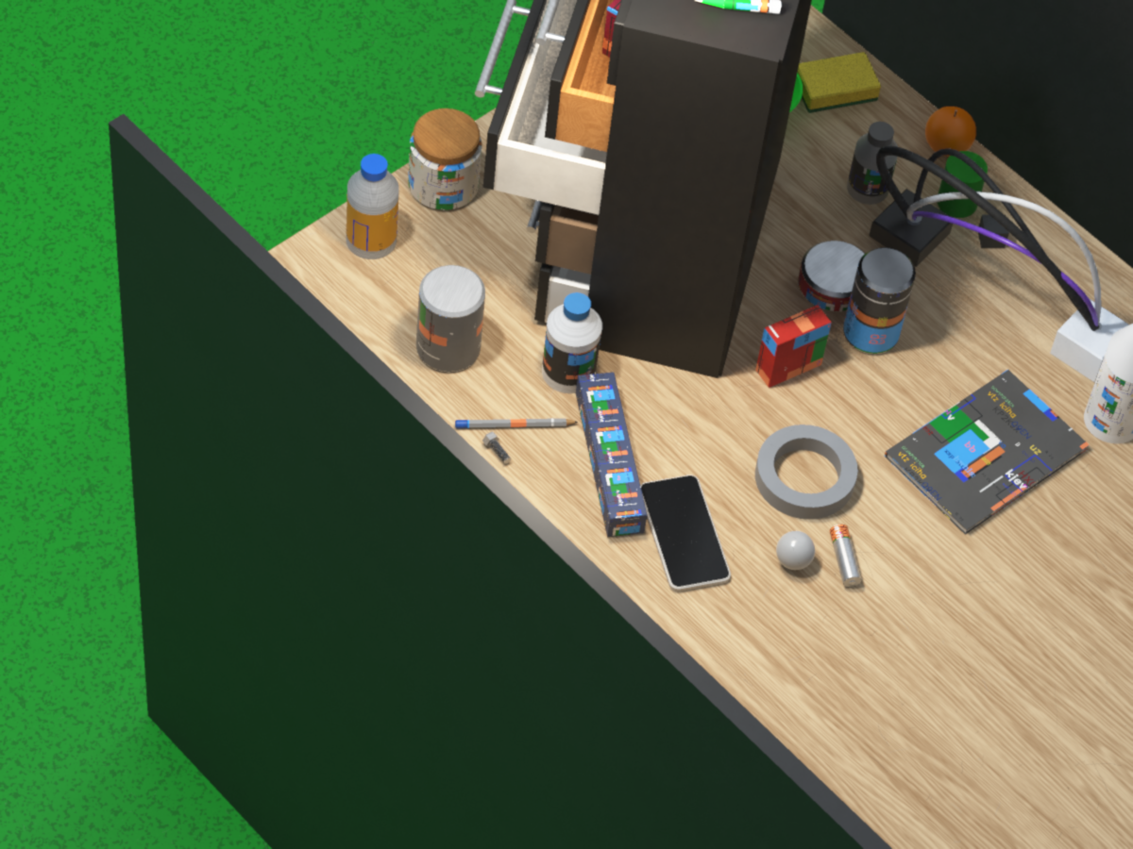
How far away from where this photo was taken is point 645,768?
3.094m

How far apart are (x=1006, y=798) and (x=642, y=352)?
67.2 centimetres

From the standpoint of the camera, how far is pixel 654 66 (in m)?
3.191

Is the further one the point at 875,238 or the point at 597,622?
the point at 875,238

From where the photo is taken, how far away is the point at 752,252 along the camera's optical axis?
11.786 ft

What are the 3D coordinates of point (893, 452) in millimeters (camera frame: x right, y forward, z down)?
(369, 3522, 31)

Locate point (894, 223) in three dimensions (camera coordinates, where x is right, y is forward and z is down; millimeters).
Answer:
(388, 3693, -238)

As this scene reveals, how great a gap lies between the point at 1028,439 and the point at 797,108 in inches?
21.62

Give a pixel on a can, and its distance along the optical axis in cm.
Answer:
(829, 274), 363.4 cm

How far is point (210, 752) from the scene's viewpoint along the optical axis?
412.5cm

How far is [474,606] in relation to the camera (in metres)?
3.203

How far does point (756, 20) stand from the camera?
3.175 metres

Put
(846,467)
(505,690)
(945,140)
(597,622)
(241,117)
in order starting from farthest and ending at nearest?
(241,117), (945,140), (846,467), (505,690), (597,622)

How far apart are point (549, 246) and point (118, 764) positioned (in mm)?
1133

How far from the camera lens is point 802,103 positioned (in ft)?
12.577

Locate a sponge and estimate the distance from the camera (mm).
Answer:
(838, 82), 3820 mm

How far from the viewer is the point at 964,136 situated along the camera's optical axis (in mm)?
3761

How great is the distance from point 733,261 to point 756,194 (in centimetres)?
11.1

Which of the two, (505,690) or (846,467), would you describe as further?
(846,467)
